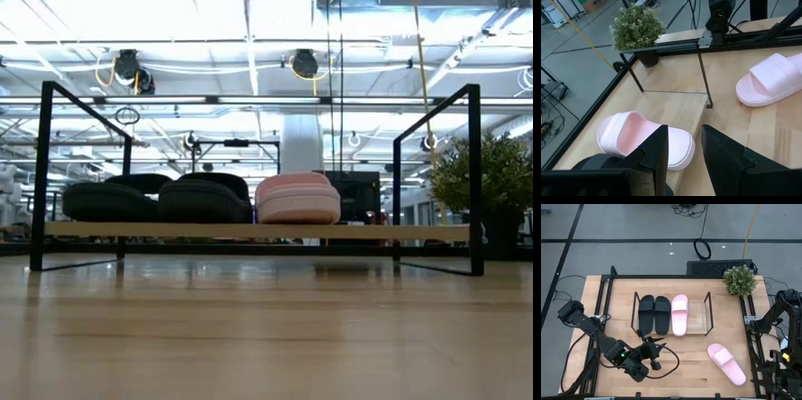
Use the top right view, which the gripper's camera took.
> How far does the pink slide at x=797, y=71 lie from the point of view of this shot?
~36 cm.
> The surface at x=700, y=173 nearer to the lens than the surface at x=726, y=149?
No.
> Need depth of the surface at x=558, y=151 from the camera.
~51 cm.
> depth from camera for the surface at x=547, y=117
~243 cm.
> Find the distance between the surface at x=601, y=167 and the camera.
~30 cm.
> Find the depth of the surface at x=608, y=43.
~364 cm.
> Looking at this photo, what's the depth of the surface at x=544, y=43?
~510 cm.
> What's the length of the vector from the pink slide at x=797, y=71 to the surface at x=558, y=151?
~65 cm.
